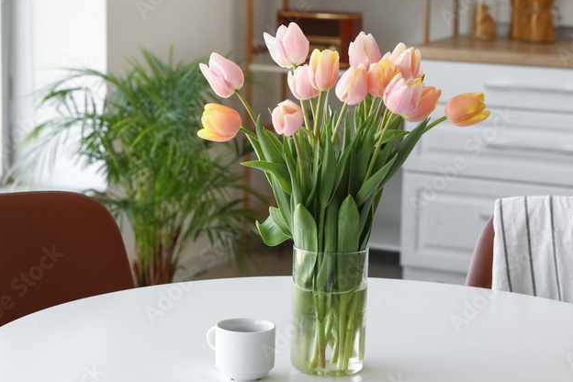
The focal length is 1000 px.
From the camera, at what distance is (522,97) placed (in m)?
3.30

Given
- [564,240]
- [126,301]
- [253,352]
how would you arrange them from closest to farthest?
1. [253,352]
2. [126,301]
3. [564,240]

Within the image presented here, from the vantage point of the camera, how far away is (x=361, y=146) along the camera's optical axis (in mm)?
1308

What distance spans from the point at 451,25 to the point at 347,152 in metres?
2.72

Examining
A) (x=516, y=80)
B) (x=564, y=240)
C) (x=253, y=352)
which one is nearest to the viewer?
(x=253, y=352)

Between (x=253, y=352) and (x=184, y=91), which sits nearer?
(x=253, y=352)

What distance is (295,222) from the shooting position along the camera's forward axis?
131 centimetres

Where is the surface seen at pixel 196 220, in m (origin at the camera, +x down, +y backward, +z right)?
(0.09, -2.88, -0.26)

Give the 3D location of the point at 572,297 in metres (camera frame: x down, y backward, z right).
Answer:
(0.20, -1.94, 0.54)

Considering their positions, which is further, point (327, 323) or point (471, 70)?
point (471, 70)

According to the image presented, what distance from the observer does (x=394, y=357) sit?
1.41 metres

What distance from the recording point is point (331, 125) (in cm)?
133

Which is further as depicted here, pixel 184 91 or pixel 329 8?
pixel 329 8

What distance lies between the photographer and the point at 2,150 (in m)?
3.14

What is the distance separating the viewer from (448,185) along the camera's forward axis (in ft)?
11.4

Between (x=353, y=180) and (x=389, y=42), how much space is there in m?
2.81

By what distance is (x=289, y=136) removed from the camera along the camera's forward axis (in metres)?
1.28

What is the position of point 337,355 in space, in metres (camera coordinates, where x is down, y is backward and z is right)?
(0.22, -1.33, 0.07)

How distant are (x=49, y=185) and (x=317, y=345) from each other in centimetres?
208

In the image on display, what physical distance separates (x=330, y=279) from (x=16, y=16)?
7.11ft

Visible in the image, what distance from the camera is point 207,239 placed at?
3820 mm

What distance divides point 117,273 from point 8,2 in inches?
62.2

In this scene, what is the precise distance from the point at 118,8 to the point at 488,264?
5.55ft
